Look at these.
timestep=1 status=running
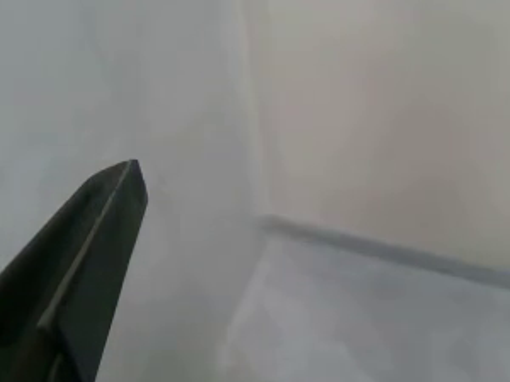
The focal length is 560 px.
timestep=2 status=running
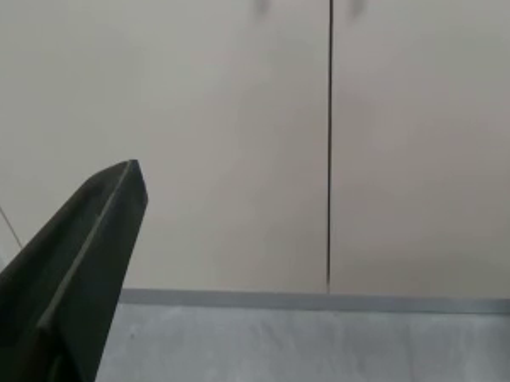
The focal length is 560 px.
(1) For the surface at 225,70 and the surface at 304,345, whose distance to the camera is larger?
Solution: the surface at 304,345
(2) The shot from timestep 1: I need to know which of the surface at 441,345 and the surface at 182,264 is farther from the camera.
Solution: the surface at 441,345
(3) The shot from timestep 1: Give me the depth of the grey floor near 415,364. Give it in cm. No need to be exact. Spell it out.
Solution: seventy-eight centimetres
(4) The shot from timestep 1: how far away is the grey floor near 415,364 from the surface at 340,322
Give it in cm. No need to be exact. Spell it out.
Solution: twelve centimetres
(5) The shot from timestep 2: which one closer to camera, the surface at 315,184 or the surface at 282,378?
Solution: the surface at 315,184
